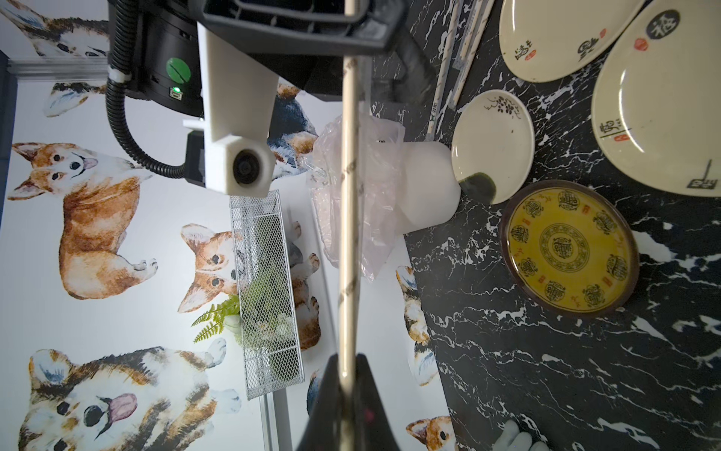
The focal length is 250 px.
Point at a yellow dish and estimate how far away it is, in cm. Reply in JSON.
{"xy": [567, 238], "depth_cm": 29.1}
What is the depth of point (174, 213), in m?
0.645
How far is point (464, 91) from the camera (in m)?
0.419
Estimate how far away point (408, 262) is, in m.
0.739
